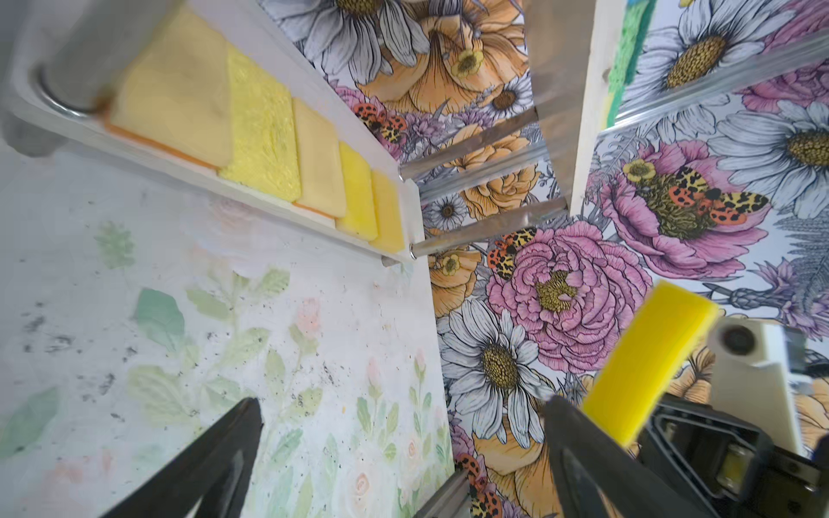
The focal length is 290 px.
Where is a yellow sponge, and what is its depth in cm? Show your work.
Pixel: (358, 223)
Endpoints: (357, 153), (357, 237)
Size in the image = 237 - 153 = 84 px
Real size ≈ 11.5 cm
Distance = focal length × real size / size in the image = 290 × 11.5 / 84 = 39.7 cm
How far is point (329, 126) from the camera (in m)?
0.361
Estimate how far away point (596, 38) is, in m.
0.164
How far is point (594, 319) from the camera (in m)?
0.679
